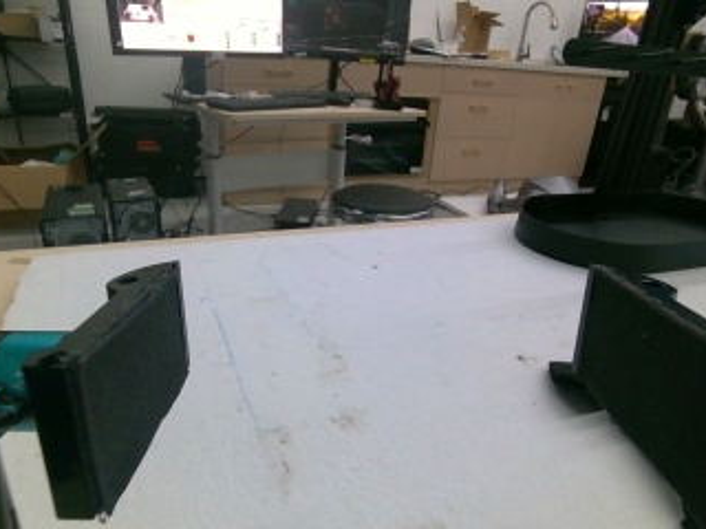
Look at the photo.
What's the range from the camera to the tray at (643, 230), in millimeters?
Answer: Estimated at 576 mm.
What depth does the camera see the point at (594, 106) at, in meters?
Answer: Approximately 3.33 m.
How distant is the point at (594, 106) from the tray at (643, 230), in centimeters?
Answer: Approximately 323 cm.
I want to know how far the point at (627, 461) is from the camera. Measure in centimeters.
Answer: 23 cm.
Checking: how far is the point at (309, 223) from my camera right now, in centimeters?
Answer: Approximately 242 cm.
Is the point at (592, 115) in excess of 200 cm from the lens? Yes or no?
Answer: yes
